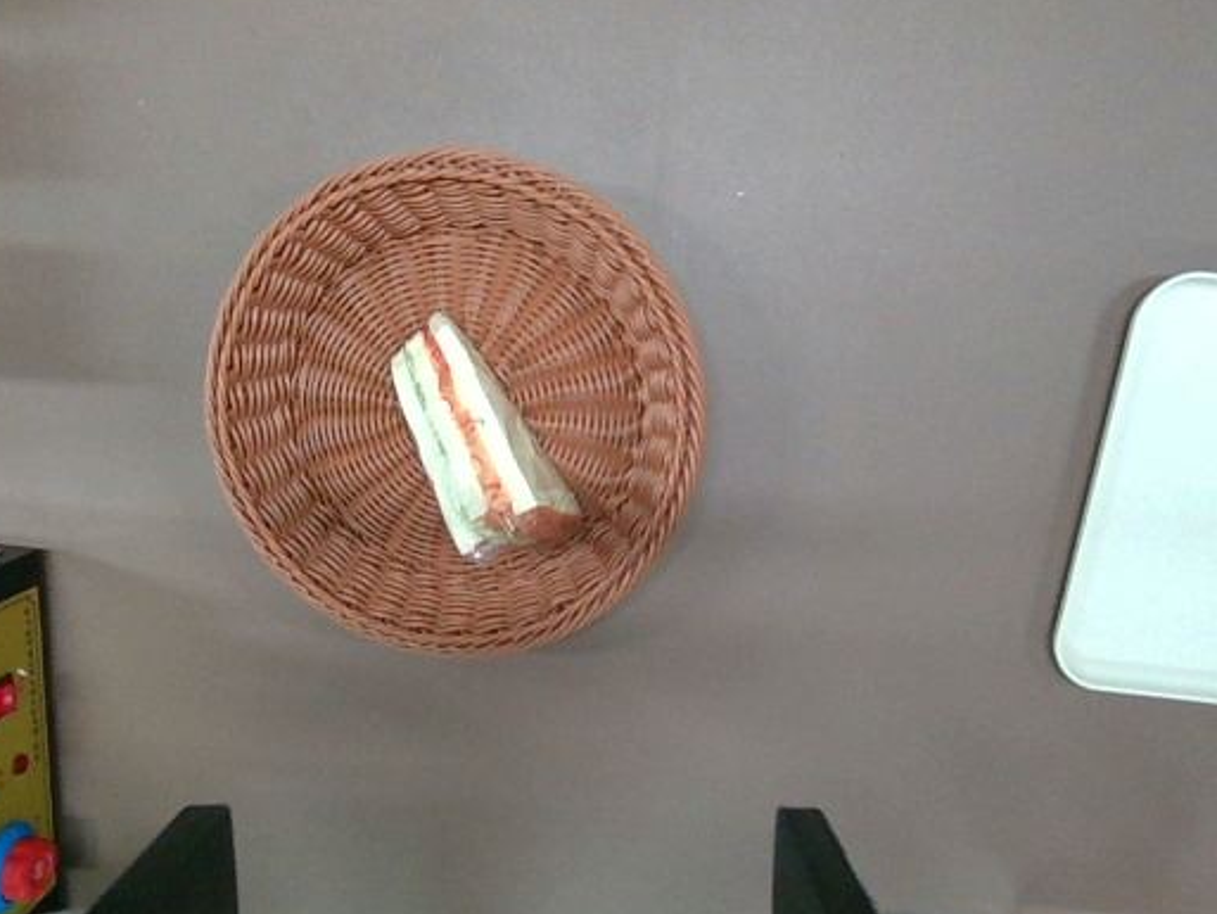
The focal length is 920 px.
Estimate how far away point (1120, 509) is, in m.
0.576
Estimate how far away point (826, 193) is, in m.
0.546
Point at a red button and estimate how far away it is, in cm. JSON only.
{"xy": [1, 701], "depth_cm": 58.4}
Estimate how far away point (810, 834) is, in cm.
13.4
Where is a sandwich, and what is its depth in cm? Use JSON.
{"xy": [480, 440], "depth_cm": 49.1}
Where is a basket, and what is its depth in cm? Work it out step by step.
Pixel: (290, 421)
Edges: (455, 150), (455, 651)
Size in pixels = 651 - 150 = 501 px
Physical size ≈ 28.8 cm
Distance = focal length × physical size / size in pixels = 920 × 28.8 / 501 = 52.9 cm
